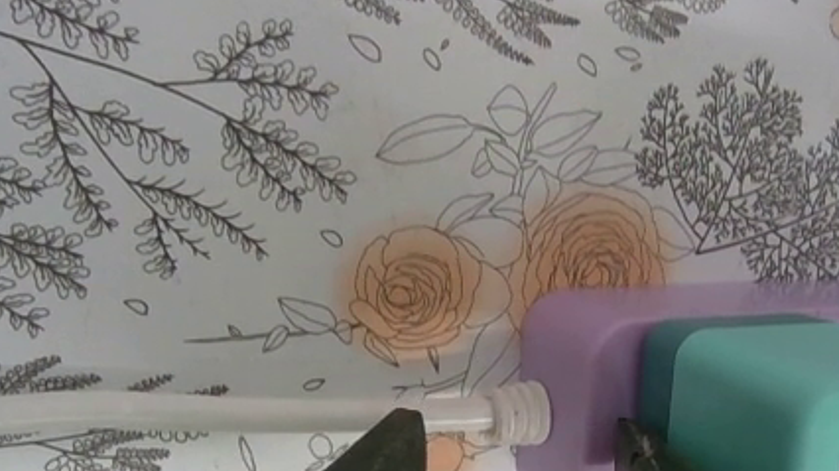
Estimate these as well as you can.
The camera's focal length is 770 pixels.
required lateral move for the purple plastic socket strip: right
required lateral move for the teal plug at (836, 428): right
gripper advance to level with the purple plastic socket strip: 15 millimetres
